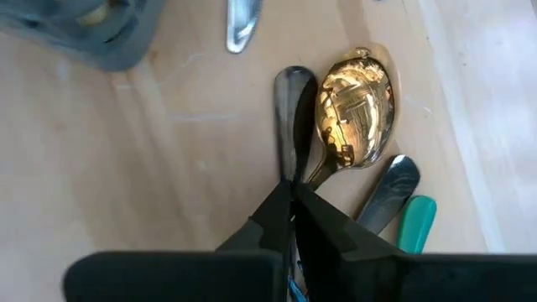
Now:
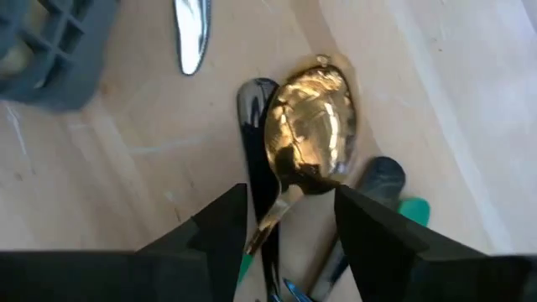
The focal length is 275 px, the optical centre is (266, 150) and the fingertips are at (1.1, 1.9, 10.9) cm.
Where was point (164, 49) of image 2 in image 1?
[213, 26]
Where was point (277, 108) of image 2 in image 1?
[322, 93]
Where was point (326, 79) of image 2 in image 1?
[368, 70]
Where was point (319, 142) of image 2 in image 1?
[359, 128]
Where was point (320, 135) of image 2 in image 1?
[360, 123]
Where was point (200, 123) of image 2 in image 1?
[238, 101]
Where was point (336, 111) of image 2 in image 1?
[377, 103]
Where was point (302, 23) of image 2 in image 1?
[344, 20]
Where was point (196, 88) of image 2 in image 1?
[239, 67]
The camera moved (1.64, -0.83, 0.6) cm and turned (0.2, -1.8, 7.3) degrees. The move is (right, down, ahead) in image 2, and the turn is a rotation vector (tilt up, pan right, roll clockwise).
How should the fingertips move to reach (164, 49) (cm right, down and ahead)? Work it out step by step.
Match in image 1: (213, 26)
Lens distortion: small
With the camera's turn undone = (213, 26) rotated by (-0.2, 1.8, -7.3) degrees = (207, 35)
Parallax in x = 207 - 164 = 43 px
Pixels from centre = 207 - 266 = -59 px
Depth = (focal length * move right - pixels from centre * move ahead) / parallax = (275 * 1.64 - (-59) * 0.6) / 43 = (451 - (-35.4)) / 43 = 486.4 / 43 = 11.3 cm
Right of the camera = (x - centre x) * depth / focal length = (164 - 266) * 11.3 / 275 = -4.2 cm
Down from the camera = (y - centre y) * depth / focal length = (49 - 150) * 11.3 / 275 = -4.2 cm
Offset = (right, down, depth) - fingertips = (-4.2, -4.2, 11.3) - (1.1, 1.9, 10.9) = (-5.3, -6.1, 0.4) cm
Between the fingers? no
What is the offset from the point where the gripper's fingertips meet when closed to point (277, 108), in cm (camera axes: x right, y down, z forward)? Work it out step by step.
Match in image 1: (322, 93)
Lens distortion: small
With the camera's turn undone = (322, 93) rotated by (-0.2, 1.8, -7.3) degrees = (323, 86)
Parallax in x = 323 - 277 = 46 px
Pixels from centre = 323 - 266 = 57 px
Depth = (focal length * move right - pixels from centre * move ahead) / parallax = (275 * 1.64 - 57 * 0.6) / 46 = (451 - 34.2) / 46 = 416.8 / 46 = 9.1 cm
Right of the camera = (x - centre x) * depth / focal length = (277 - 266) * 9.1 / 275 = 0.4 cm
Down from the camera = (y - centre y) * depth / focal length = (108 - 150) * 9.1 / 275 = -1.4 cm
Offset = (right, down, depth) - fingertips = (0.4, -1.4, 9.1) - (1.1, 1.9, 10.9) = (-0.7, -3.3, -1.8) cm
Between the fingers? no
